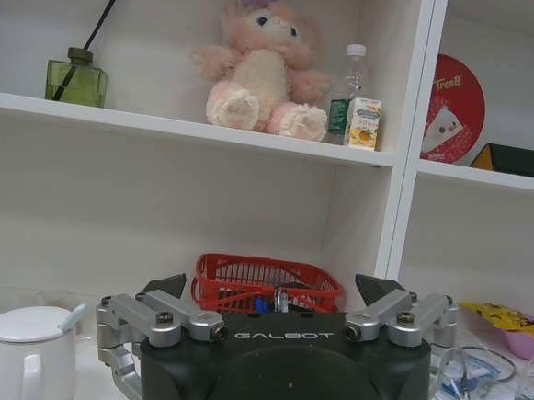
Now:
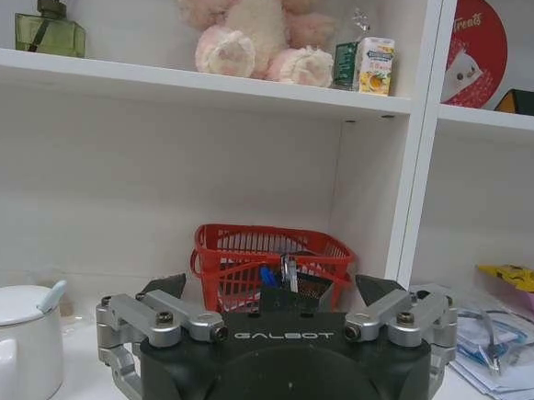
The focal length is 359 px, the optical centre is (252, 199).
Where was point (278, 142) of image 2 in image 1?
[276, 181]
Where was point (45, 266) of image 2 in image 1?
[54, 286]
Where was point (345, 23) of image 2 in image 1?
[339, 81]
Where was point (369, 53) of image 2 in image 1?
[359, 111]
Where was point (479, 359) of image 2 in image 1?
[452, 391]
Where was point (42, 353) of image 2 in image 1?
[60, 369]
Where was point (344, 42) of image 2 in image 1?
[338, 98]
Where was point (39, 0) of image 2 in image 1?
[70, 49]
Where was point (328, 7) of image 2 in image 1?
[326, 63]
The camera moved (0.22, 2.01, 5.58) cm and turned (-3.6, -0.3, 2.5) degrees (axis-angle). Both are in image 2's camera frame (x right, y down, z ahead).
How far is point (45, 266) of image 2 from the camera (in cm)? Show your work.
In image 1: (54, 286)
Lens distortion: small
With the camera's turn undone = (54, 286) rotated by (3.6, 0.3, -2.5) degrees = (63, 271)
Disparity in x = 63 - 45 = 18 px
Pixels from centre = 63 - 252 = -189 px
Depth = (focal length * move right - pixels from centre * move ahead) / disparity = (359 * 0.22 - (-189) * 5.58) / 18 = (78.98 - (-1054.62)) / 18 = 1133.6 / 18 = 63.0 cm
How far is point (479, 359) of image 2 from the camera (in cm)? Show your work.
In image 1: (452, 391)
Lens distortion: small
With the camera's turn undone = (452, 391) rotated by (3.6, 0.3, -2.5) degrees = (456, 355)
Disparity in x = 456 - 479 = -23 px
Pixels from centre = 456 - 252 = 204 px
Depth = (focal length * move right - pixels from centre * move ahead) / disparity = (359 * 0.22 - 204 * 5.58) / (-23) = (78.98 - 1138.32) / (-23) = -1059.34 / (-23) = 46.1 cm
